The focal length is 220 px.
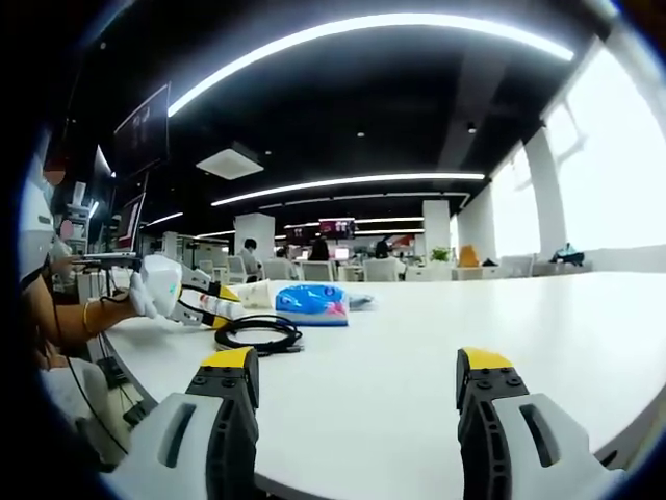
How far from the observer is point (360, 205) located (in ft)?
17.011

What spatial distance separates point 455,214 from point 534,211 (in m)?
3.172

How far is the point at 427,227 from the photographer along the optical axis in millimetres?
5001

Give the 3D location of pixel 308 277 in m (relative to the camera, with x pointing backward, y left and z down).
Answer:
(-3.049, 0.578, 0.356)

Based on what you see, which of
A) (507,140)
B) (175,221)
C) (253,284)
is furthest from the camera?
(175,221)

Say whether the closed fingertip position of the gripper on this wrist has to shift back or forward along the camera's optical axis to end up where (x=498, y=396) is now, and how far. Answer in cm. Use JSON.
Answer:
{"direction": "back", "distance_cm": 7.4}

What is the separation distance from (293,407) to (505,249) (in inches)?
150.06

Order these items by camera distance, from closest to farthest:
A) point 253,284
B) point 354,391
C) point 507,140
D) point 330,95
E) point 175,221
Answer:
point 354,391 → point 253,284 → point 330,95 → point 507,140 → point 175,221

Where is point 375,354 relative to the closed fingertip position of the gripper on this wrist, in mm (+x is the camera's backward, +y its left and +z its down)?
(-122, -20, 70)

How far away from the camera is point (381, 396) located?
0.510 ft

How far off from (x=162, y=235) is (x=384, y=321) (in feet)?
22.172

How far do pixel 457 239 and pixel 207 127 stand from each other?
5.808m

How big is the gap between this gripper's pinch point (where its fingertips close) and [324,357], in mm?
142

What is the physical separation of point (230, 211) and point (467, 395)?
5.871 m

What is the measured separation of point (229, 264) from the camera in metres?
3.857

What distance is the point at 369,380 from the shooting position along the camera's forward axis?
0.185 meters

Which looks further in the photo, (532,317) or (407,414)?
(532,317)

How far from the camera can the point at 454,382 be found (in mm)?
160

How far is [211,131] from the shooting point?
2.488 meters

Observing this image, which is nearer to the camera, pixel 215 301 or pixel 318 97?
pixel 215 301

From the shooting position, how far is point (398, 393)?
0.158 m

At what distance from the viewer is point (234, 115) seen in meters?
2.275

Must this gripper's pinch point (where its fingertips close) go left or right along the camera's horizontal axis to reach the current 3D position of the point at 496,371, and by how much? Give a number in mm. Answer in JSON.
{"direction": "right", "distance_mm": 53}

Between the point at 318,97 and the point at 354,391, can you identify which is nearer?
the point at 354,391

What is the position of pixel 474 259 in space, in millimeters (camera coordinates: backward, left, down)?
(-3070, -1937, 121)

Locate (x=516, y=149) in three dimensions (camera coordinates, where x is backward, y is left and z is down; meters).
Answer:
(-2.363, -2.522, -1.553)

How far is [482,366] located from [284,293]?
1.256 feet
